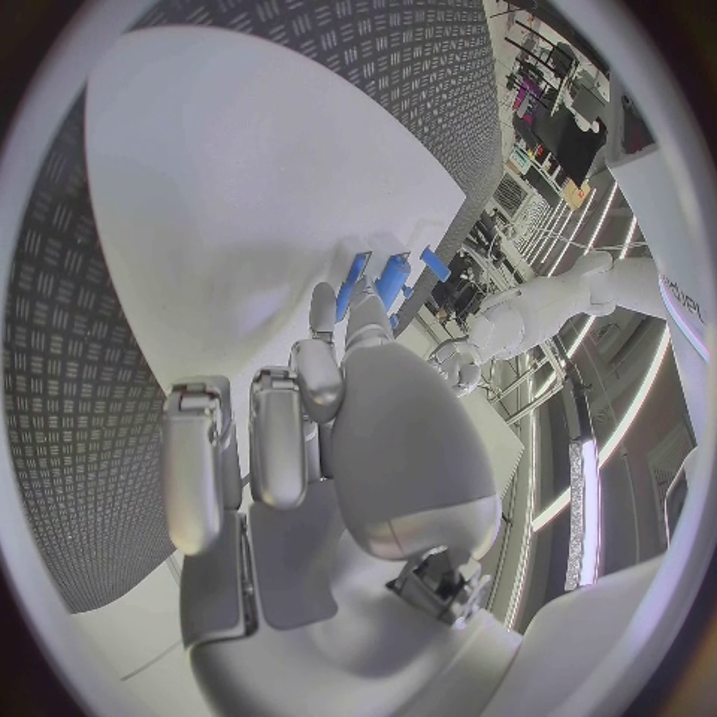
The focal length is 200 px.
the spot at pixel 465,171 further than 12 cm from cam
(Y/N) Y
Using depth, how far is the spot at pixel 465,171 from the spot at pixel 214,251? I get 29.1 cm.
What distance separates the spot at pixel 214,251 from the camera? That's 6.1 cm.
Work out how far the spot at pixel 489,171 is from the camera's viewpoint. Maybe 27.4 cm.
